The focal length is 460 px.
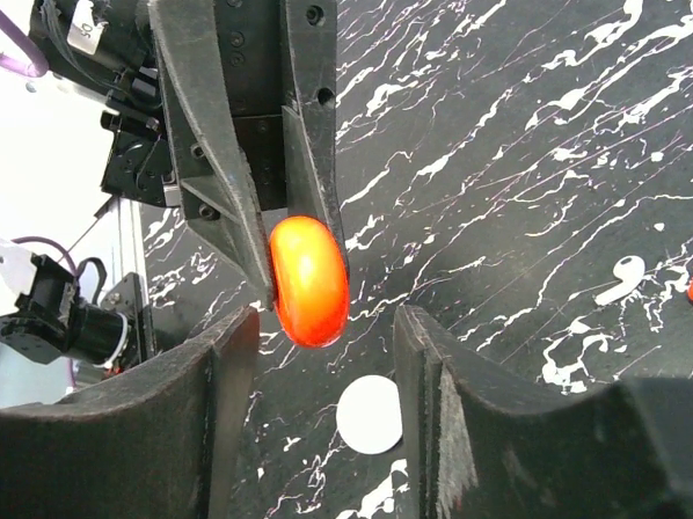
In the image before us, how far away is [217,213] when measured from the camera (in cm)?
21.5

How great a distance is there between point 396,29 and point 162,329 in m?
0.417

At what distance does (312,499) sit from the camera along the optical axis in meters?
0.309

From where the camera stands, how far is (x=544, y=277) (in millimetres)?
284

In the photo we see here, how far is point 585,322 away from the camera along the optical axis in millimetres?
258

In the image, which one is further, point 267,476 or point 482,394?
point 267,476

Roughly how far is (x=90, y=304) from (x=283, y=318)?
42.3 centimetres

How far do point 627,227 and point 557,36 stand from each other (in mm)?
184

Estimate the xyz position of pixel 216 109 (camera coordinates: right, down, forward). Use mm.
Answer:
(-50, -58, 175)

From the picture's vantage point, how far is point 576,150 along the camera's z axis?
308mm

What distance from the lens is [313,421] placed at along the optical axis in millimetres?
336

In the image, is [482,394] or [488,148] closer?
[482,394]

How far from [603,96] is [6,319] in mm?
529

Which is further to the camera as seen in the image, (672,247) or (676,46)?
(676,46)

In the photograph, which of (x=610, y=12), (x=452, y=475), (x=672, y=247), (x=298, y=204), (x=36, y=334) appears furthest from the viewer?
(x=36, y=334)

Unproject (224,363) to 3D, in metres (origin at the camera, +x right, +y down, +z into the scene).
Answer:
(-0.026, 0.022, 0.098)

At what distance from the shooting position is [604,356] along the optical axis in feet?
0.805

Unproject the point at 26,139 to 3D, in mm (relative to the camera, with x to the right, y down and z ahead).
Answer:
(-449, -168, 636)

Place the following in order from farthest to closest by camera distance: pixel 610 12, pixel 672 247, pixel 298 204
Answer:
pixel 610 12 > pixel 672 247 > pixel 298 204

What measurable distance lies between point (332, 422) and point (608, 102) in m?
0.296

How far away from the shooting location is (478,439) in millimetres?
60

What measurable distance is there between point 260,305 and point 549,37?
0.337m

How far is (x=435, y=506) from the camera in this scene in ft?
0.280
